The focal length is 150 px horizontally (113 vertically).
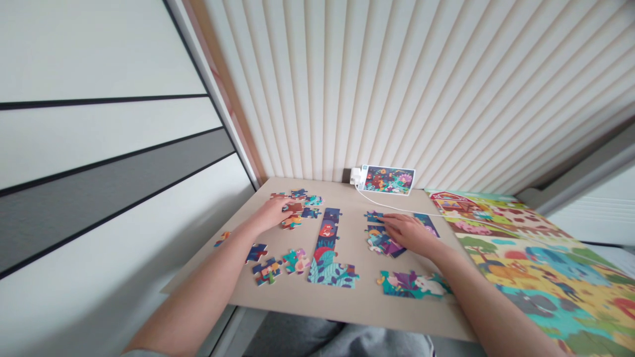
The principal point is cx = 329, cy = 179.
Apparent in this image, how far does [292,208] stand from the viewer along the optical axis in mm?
445

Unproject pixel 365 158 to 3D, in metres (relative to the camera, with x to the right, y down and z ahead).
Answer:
(0.286, -0.220, 1.232)

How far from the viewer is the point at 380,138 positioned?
1.120 meters

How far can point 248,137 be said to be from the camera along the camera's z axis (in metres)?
0.493

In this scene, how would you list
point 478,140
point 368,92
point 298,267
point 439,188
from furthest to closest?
1. point 368,92
2. point 439,188
3. point 478,140
4. point 298,267

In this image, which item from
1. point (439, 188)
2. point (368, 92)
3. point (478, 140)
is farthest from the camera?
point (368, 92)

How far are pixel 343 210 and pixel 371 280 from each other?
8.43 inches

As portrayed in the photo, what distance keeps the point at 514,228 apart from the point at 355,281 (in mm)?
481

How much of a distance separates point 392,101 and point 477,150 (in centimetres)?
73.0

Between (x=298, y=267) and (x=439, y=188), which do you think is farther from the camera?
(x=439, y=188)

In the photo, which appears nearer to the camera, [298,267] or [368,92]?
[298,267]

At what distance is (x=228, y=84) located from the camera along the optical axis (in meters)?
0.381

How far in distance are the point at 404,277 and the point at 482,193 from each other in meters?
0.509

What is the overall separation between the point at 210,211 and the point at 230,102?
0.404 meters

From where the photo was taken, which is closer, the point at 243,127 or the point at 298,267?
the point at 298,267

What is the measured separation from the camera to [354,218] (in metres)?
0.427

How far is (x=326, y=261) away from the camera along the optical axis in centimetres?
32.0

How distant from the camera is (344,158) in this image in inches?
48.49

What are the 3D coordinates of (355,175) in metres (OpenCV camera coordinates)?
(0.081, -0.018, 0.490)

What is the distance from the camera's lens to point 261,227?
1.040ft

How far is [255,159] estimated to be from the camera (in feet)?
1.840

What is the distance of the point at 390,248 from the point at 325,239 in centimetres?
14.8

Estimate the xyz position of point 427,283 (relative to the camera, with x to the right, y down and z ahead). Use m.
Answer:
(0.186, 0.262, 0.291)
